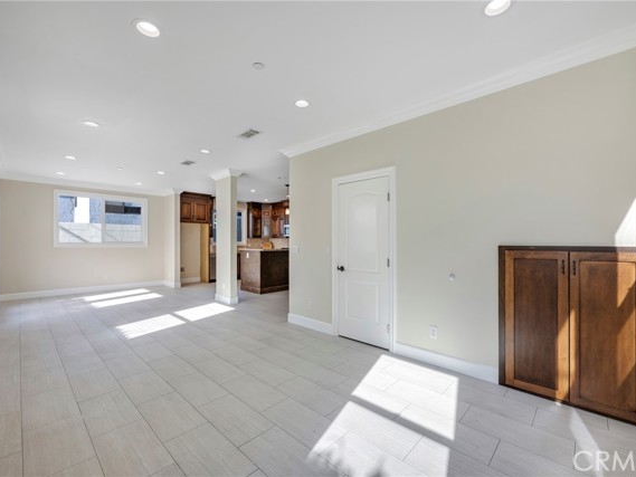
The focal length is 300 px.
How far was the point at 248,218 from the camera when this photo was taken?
1060cm

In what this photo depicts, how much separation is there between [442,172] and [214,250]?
319 inches

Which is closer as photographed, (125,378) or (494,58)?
(494,58)

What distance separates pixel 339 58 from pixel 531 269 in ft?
7.74

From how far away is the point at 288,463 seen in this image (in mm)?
1745

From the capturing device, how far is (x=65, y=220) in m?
7.06

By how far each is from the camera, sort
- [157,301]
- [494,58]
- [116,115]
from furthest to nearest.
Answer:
[157,301] → [116,115] → [494,58]

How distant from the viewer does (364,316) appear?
3.74m

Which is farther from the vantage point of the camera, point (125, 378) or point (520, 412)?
point (125, 378)

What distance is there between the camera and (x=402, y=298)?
3.34m

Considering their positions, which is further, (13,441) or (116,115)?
(116,115)

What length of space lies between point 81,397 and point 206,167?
4218 millimetres

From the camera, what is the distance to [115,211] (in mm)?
7792

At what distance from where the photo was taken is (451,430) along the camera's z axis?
2.02 m

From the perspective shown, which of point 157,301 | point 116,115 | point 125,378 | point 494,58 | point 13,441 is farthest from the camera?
point 157,301

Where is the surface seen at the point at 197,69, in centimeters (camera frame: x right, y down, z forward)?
(-101, -141, 252)

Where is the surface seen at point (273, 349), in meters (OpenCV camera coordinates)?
(-0.53, 1.32, 3.57)

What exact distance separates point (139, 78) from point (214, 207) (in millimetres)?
6822

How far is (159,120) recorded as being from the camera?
355cm

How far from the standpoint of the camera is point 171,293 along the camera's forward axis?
286 inches

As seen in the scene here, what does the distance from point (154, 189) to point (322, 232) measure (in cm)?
611

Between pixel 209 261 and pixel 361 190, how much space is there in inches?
274

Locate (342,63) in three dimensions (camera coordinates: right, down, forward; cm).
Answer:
(20, -143, 243)
